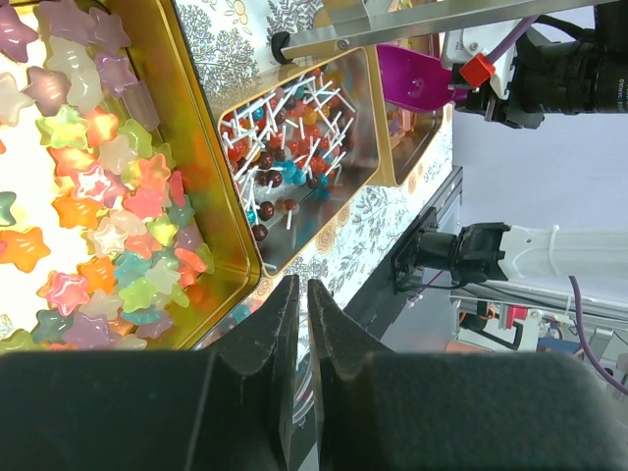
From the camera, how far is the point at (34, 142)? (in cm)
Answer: Roughly 17.1 centimetres.
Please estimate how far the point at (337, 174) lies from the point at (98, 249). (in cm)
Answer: Somewhere around 23.5 centimetres.
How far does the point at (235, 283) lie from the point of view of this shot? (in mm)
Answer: 247 millimetres.
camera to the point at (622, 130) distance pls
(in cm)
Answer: It's 65.1 centimetres away.
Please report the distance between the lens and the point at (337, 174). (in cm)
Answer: Roughly 37.6 centimetres.
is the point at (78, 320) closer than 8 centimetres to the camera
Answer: No.
